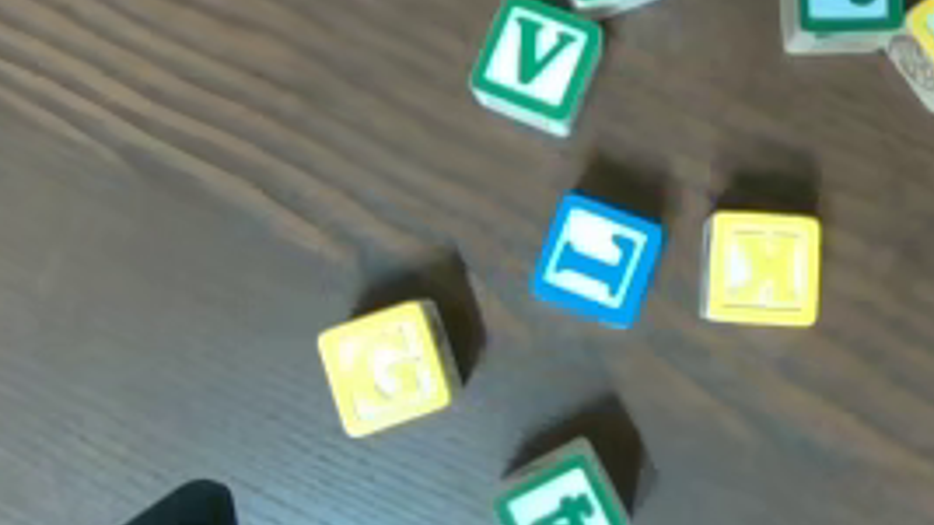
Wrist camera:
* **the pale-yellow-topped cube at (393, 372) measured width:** 3 centimeters
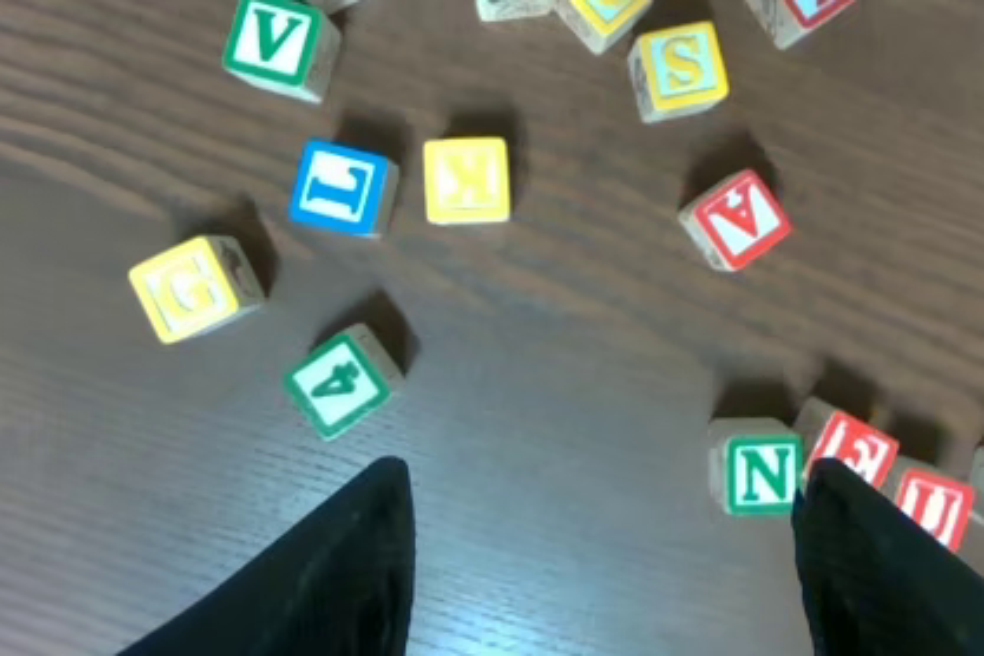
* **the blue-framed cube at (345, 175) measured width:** 3 centimeters
